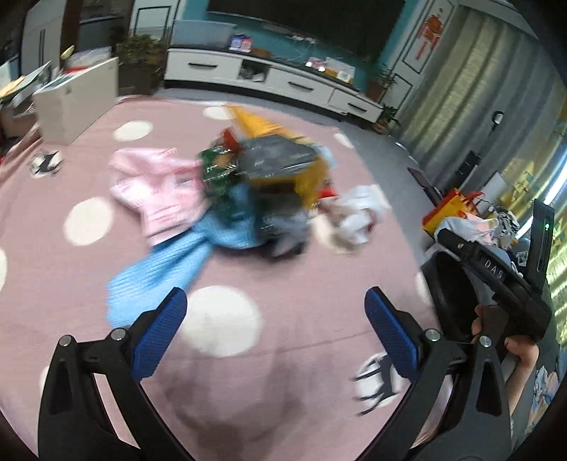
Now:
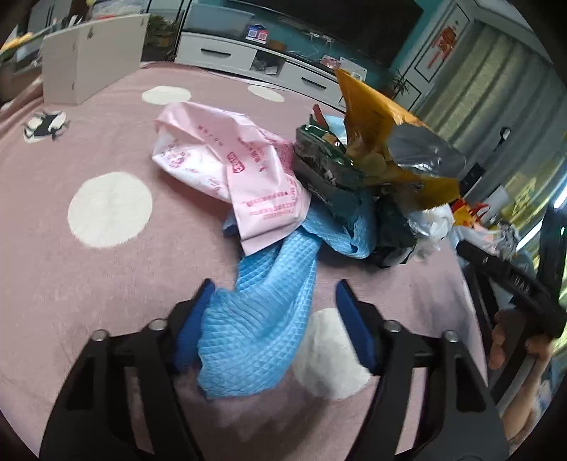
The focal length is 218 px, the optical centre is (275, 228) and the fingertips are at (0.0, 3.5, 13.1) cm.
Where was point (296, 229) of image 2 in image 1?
[189, 228]
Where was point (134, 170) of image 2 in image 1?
[103, 196]
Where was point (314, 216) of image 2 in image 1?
[209, 217]
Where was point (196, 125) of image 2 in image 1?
[133, 164]
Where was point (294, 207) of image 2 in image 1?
[179, 214]
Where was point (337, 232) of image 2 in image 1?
[223, 229]
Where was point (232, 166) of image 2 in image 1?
[152, 190]
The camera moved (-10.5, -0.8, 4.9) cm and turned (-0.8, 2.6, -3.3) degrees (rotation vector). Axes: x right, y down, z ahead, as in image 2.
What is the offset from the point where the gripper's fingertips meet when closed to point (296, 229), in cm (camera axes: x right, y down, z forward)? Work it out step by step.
In image 1: (189, 228)
Lens distortion: small
With the camera's turn undone = (189, 228) rotated by (0.8, -2.6, 3.3) degrees = (178, 220)
Shift in x = 178 - 296 = -118 px
Pixels from centre = 178 - 275 = -97 px
Depth = (focal length · move right - pixels from centre · move ahead) / shift = (218 · (-10.5) - (-97) · 4.9) / (-118) = (-2289 - (-475.3)) / (-118) = -1813.7 / (-118) = 15.4 cm
Right of the camera = (x - centre x) · depth / focal length = (296 - 275) · 15.4 / 218 = 1.5 cm
Down from the camera = (y - centre y) · depth / focal length = (229 - 228) · 15.4 / 218 = 0.1 cm
Offset = (right, down, depth) - fingertips = (1.5, 0.1, 15.4) - (0.0, 3.5, 13.1) = (1.5, -3.4, 2.3) cm
Between the fingers? no
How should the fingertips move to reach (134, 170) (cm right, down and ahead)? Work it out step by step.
In image 1: (103, 196)
Lens distortion: too large to triangulate
Estimated depth ≈ 14.7 cm
Right of the camera ≈ -11.5 cm
Down from the camera ≈ -4.7 cm
Offset = (right, down, depth) - fingertips = (-11.5, -4.7, 14.7) - (0.0, 3.5, 13.1) = (-11.5, -8.2, 1.6) cm
Between the fingers? no
